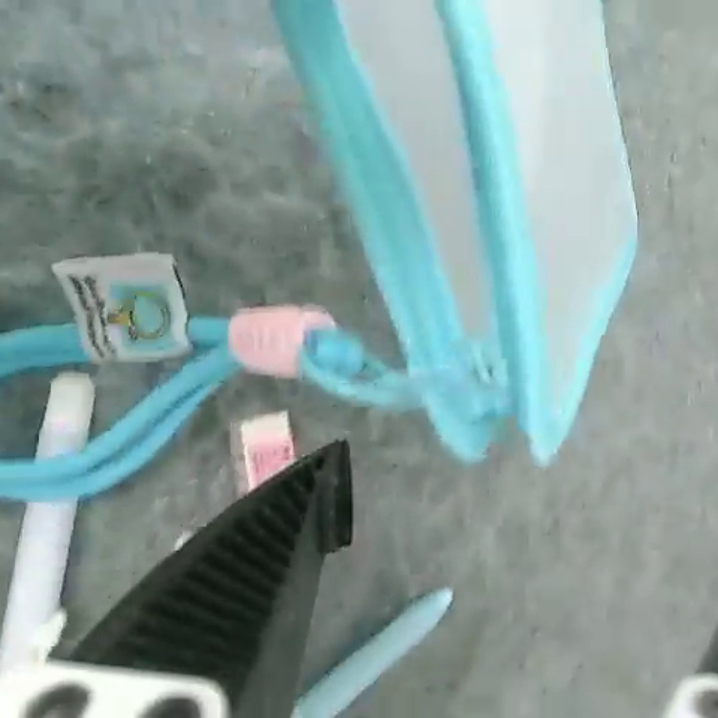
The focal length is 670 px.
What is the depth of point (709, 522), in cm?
33.2
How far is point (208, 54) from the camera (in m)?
0.218
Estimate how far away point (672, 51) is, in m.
0.338
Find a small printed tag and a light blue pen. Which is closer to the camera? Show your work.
Small printed tag: pixel (126, 298), depth: about 19.6 cm
Light blue pen: pixel (353, 676), depth: about 22.7 cm
Comparison: 19.6 < 22.7
Closer to the camera: small printed tag
